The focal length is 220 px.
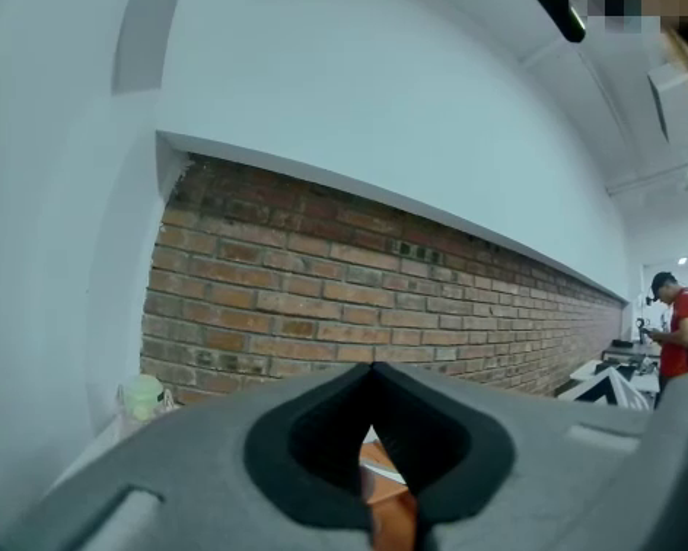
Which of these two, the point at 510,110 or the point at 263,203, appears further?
the point at 510,110

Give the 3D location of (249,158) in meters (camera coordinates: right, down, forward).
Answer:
(-0.238, -0.283, 0.486)

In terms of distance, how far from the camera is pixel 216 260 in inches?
21.77

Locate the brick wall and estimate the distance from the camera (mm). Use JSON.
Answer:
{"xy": [344, 283], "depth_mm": 654}

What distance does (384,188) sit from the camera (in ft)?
1.773

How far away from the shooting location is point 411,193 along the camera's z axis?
566mm

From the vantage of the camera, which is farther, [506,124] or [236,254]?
[506,124]

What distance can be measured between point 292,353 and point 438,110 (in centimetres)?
94.5

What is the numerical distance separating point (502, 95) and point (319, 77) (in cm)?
110.2

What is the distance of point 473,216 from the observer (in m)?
0.642

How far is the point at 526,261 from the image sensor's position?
3.192 ft

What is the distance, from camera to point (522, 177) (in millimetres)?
784

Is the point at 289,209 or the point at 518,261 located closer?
the point at 289,209

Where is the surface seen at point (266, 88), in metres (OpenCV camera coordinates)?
(-0.214, -0.470, 0.443)

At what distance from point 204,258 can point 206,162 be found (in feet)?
0.907

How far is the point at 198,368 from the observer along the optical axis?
525 millimetres

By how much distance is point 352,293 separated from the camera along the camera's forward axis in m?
0.660

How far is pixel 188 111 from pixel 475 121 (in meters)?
1.005
